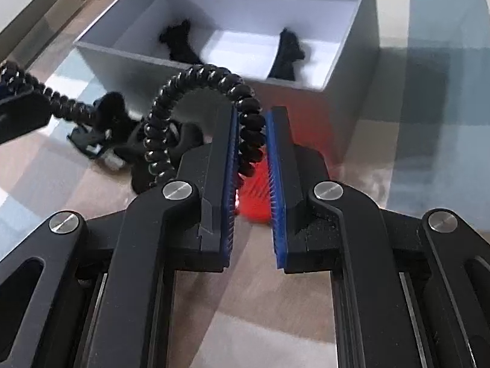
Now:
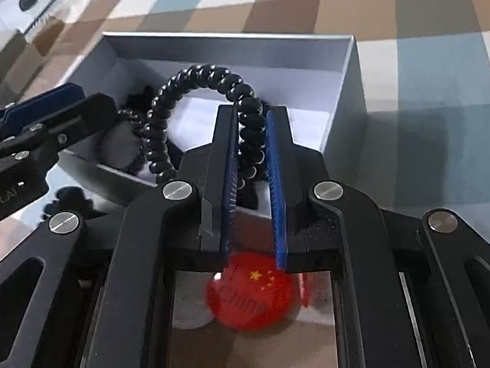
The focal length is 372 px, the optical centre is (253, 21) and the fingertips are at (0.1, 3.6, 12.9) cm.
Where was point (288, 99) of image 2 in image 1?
[308, 29]
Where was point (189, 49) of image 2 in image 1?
out of view
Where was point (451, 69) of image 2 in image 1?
[456, 19]
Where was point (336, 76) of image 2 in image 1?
[352, 5]
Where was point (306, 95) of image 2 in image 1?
[324, 24]
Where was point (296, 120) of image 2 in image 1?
[312, 52]
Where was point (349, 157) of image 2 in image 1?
[360, 81]
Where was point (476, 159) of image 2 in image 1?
[474, 90]
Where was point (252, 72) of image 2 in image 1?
[280, 3]
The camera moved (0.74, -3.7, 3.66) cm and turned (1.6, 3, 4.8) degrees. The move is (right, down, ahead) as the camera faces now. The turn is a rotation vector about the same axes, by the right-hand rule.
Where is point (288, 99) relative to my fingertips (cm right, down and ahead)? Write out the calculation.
Same point in image 1: (308, 29)
Lens distortion: small
With the camera's turn undone = (308, 29) rotated by (-1.6, -3, -4.8) degrees = (289, 36)
Disparity in y = 36 - 99 = -63 px
Pixels from centre = 36 - 21 = 15 px
Depth = (focal length * move down - pixels from centre * move ahead) / disparity = (372 * (-3.7) - 15 * 3.66) / (-63) = (-1376.4 - 54.9) / (-63) = -1431.3 / (-63) = 22.7 cm
Right of the camera = (x - centre x) * depth / focal length = (288 - 253) * 22.7 / 372 = 2.1 cm
Down from the camera = (y - centre y) * depth / focal length = (99 - 21) * 22.7 / 372 = 4.8 cm
From the fingertips = (right, down, depth) - fingertips = (2.1, 4.8, 22.7) - (0.1, 3.6, 12.9) = (2.0, 1.2, 9.8) cm
Between the fingers? no
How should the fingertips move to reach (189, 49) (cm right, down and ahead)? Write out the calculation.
Same point in image 1: out of view, so can't triangulate
Depth ~ 22.2 cm
Right of the camera = (x - centre x) * depth / focal length = (189 - 253) * 22.2 / 372 = -3.8 cm
Down from the camera = (y - centre y) * depth / focal length = (49 - 21) * 22.2 / 372 = 1.7 cm
From the fingertips = (right, down, depth) - fingertips = (-3.8, 1.7, 22.2) - (0.1, 3.6, 12.9) = (-3.9, -1.9, 9.3) cm
Between the fingers? no
